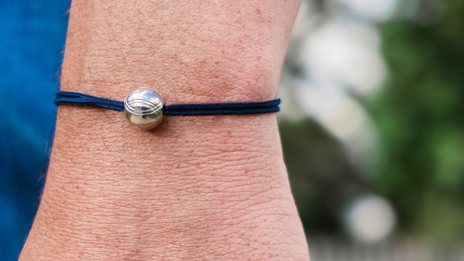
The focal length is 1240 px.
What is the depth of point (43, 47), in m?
0.452
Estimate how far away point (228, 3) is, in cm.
40.4
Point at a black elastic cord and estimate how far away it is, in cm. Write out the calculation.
Position in the image: (177, 106)
Opposite edges: (54, 101), (277, 110)
Size in pixels = √((277 - 54)² + (110 - 101)²) = 223 px
Real size ≈ 7.3 cm
Depth = focal length · real size / size in pixels = 1240 · 7.3 / 223 = 40.6 cm
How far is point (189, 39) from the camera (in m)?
0.402
